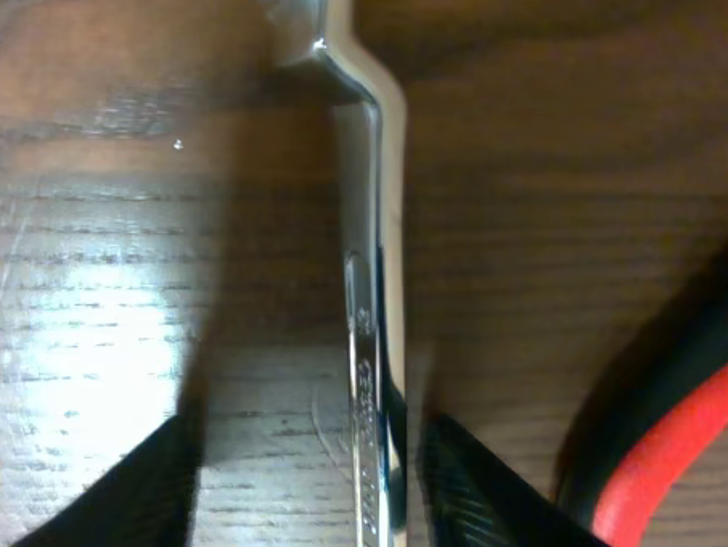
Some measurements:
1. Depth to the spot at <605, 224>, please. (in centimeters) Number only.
9.1
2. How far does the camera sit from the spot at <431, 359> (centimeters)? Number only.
9.6
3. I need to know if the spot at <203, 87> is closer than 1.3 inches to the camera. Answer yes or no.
no
